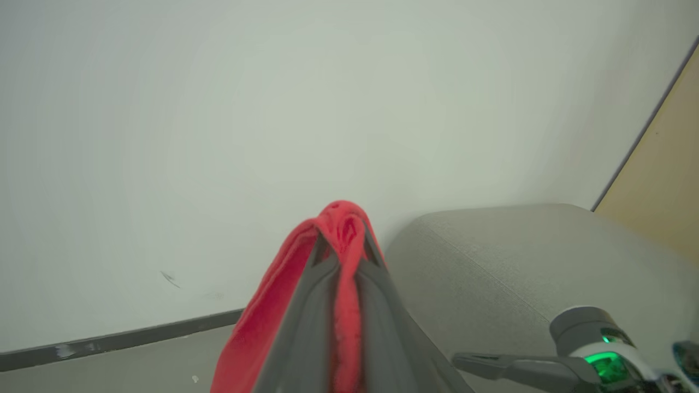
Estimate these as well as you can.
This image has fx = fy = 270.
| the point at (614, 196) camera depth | 147.7 cm |
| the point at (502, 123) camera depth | 76.4 cm |
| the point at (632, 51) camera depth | 95.1 cm |
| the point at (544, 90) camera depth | 78.8 cm |
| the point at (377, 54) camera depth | 49.8 cm |
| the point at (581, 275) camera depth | 52.6 cm |
